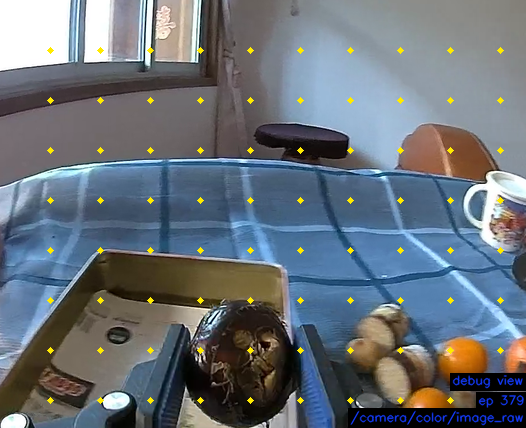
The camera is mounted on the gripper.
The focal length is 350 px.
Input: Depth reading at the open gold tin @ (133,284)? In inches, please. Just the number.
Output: 10.7
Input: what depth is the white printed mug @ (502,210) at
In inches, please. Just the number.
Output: 16.6
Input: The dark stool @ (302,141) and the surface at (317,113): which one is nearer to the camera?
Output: dark stool @ (302,141)
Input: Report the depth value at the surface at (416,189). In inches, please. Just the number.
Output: 19.6
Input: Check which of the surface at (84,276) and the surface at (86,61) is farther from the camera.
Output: surface at (86,61)
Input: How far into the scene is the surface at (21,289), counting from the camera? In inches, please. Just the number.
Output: 10.1
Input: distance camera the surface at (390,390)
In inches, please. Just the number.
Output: 7.7
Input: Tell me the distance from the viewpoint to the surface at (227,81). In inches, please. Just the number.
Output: 93.4
